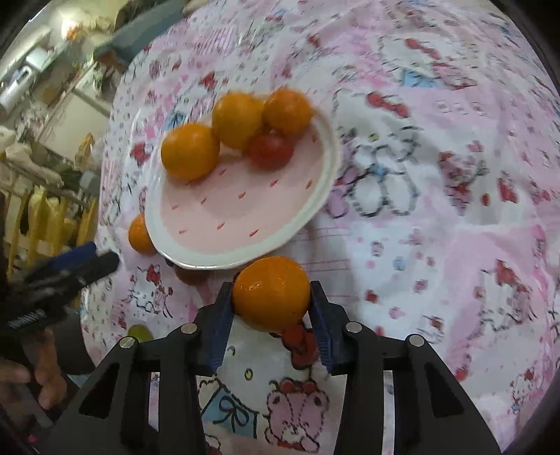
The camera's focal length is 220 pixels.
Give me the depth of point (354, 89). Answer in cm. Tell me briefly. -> That's 17.0 cm.
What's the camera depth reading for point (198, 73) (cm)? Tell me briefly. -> Looks like 30.5 cm.
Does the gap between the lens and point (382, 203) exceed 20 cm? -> nope
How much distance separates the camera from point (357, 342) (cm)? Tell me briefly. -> It's about 6.7 cm away.
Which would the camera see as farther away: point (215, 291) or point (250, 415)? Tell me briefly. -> Point (215, 291), I'd say.
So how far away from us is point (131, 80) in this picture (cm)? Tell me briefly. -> Roughly 30.7 cm from the viewpoint.
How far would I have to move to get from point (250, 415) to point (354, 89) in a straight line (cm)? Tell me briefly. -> The distance is about 30.2 cm.
